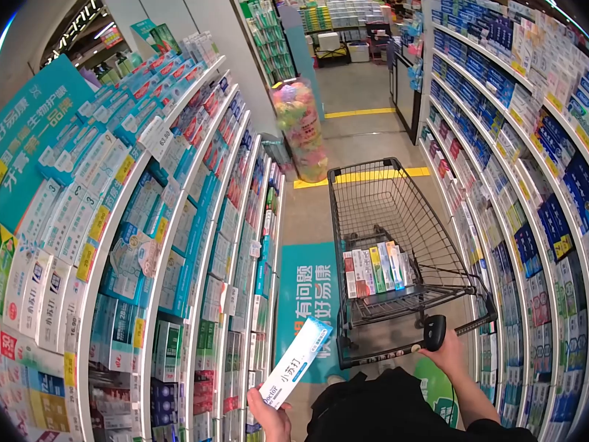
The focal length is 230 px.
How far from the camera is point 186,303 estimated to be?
737mm

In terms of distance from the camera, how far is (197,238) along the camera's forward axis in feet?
2.826

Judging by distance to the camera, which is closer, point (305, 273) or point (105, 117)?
point (105, 117)

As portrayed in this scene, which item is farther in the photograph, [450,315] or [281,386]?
[450,315]

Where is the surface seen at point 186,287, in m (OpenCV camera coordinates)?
(-0.404, 0.249, 0.756)

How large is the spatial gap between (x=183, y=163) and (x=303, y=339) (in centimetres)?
76.9

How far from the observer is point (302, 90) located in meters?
1.373

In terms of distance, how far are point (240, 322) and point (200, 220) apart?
1.975 ft

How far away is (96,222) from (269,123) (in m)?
1.549

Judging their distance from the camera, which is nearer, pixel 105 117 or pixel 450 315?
pixel 105 117

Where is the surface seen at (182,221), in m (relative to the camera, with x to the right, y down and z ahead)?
(-0.426, 0.000, 0.791)

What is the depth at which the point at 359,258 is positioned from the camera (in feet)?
3.410

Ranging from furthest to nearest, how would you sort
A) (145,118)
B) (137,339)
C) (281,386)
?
(145,118) > (137,339) > (281,386)

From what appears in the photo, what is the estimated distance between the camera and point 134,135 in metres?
0.547

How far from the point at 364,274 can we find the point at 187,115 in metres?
1.157

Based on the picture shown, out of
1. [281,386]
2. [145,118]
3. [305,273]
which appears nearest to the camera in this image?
[281,386]

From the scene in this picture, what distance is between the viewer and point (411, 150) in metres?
2.047

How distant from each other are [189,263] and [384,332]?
1.254 metres

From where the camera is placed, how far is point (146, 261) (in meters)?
0.566

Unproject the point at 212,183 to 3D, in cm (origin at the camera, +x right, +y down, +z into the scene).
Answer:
(-38.7, -17.8, 101.2)

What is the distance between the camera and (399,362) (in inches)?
42.84

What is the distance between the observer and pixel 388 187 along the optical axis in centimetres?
116.4

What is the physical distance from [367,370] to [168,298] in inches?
48.72
